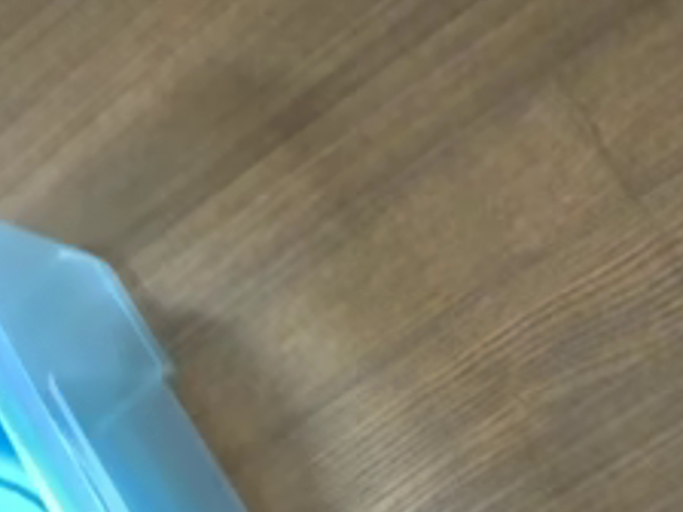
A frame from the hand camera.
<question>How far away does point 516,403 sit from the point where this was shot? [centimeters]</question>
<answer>I'd say 36.7cm.</answer>
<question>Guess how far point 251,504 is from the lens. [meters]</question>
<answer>0.400m, roughly.</answer>
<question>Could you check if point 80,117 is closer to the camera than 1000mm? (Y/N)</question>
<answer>Y</answer>
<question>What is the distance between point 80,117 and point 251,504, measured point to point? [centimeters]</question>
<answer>Just about 18.8cm.</answer>
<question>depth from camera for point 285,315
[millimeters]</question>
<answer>Around 404mm.</answer>
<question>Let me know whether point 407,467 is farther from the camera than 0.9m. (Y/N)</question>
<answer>N</answer>
